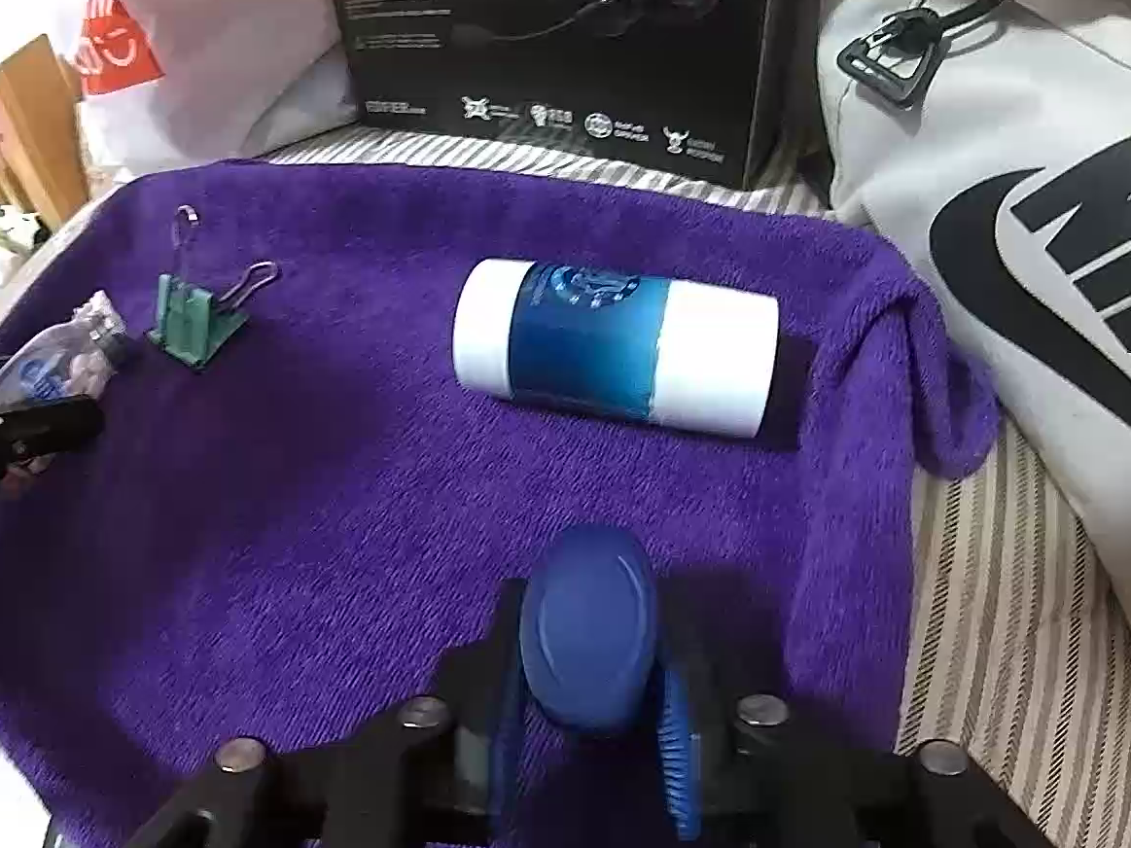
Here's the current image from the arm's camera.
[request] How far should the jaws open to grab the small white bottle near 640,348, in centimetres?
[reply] About 3.3 cm, judging by the image.
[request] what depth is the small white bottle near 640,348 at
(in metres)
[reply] 0.129 m or so.
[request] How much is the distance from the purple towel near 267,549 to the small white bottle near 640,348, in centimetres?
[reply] 10.4 cm
